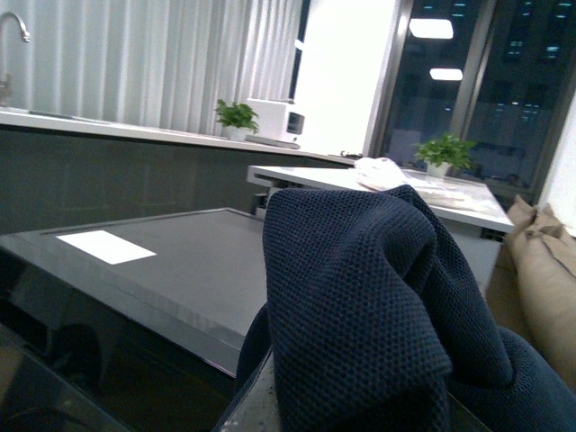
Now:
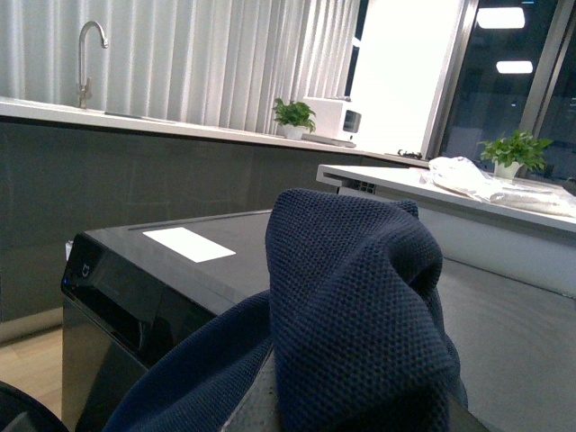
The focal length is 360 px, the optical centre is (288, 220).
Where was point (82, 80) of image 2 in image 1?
[1, 76]
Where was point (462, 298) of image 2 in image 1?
hidden
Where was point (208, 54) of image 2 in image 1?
[145, 53]
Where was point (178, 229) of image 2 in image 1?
[98, 232]
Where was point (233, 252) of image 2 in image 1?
[153, 253]
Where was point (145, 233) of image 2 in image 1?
[59, 237]
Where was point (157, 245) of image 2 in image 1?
[72, 248]
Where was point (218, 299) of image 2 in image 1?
[128, 299]
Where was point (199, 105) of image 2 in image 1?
[137, 105]
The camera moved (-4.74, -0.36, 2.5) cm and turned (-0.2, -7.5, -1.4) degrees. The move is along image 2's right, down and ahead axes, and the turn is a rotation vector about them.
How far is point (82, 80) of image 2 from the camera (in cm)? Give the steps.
Match in image 1: (1, 76)
Lens distortion: small
Corrected for the turn = (1, 76) rotated by (0.2, 7.5, 1.4) degrees = (74, 81)
Shift in x = 74 − 82 = -8 px, too small to triangulate
Estimated depth ≈ 151.0 cm
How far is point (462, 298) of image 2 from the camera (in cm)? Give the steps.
Match in image 1: hidden, so can't triangulate
Estimated depth ≈ 51.4 cm
